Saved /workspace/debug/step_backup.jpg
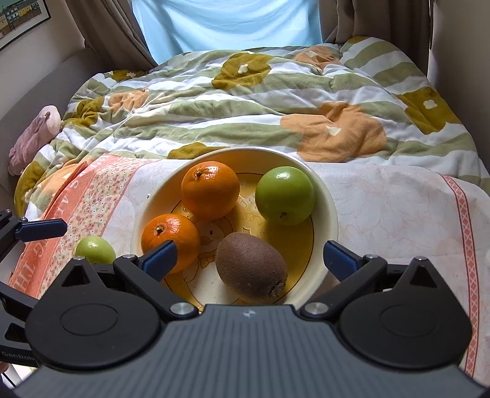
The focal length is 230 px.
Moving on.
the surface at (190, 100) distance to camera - 0.78 m
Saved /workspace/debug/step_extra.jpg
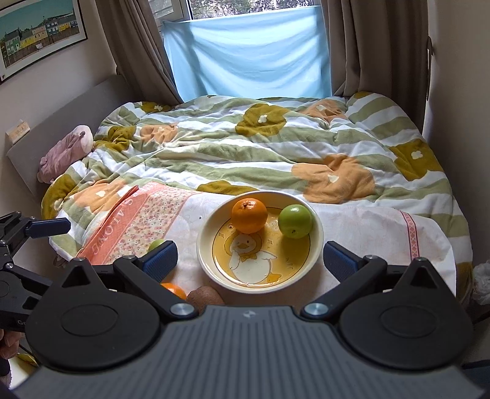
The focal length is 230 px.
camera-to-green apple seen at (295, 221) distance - 0.34 m
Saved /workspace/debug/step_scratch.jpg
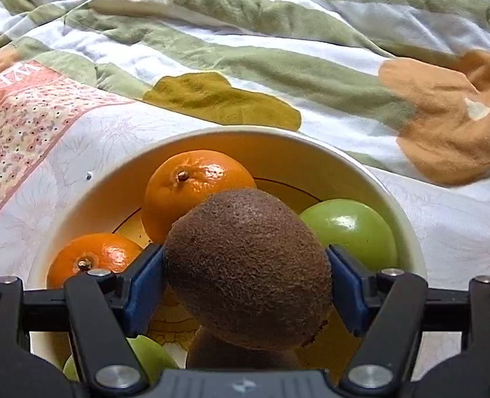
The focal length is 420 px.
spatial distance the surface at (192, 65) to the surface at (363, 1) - 0.31 m
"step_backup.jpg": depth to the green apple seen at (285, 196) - 0.19 m
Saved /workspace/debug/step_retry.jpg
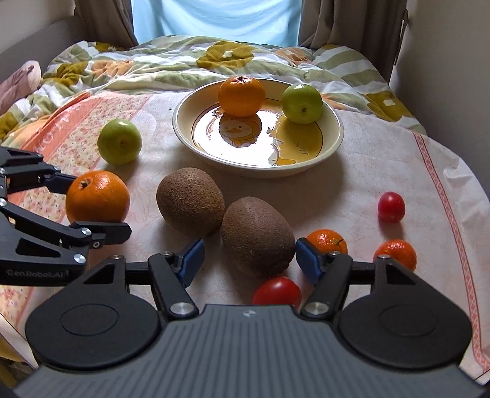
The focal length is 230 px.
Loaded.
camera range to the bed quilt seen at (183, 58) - 0.90 m
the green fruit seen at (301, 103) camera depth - 0.26 m
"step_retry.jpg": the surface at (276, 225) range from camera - 0.14 m
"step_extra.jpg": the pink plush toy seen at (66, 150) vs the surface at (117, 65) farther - The surface at (117, 65)
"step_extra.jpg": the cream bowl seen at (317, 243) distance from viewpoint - 0.32 m
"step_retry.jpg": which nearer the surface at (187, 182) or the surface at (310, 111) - The surface at (187, 182)
